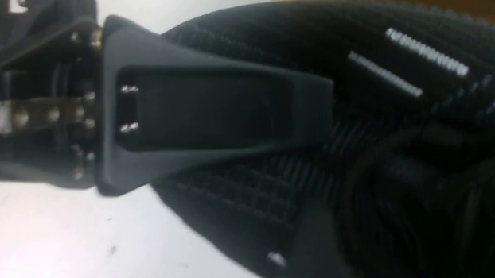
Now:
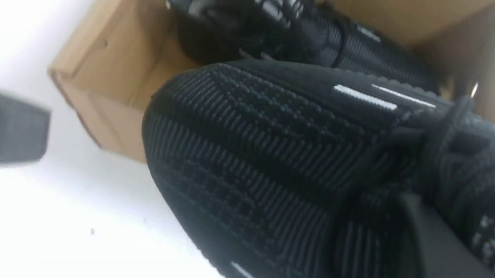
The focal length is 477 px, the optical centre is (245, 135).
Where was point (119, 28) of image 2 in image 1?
out of view
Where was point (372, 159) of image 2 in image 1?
moved
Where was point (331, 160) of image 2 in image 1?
moved
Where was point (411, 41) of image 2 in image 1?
out of view
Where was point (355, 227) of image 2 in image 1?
moved
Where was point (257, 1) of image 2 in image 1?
out of view
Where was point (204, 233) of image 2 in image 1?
moved
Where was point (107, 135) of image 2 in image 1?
hidden
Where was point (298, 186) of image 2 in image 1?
moved
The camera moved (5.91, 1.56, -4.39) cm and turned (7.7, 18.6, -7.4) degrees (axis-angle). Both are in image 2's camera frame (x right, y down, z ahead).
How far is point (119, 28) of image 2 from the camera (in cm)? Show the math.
Same point in image 1: out of view, so can't triangulate
Estimated depth ≈ 41.8 cm
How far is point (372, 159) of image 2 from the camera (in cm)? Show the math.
Same point in image 1: it moved, so can't triangulate
Estimated depth ≈ 12.5 cm
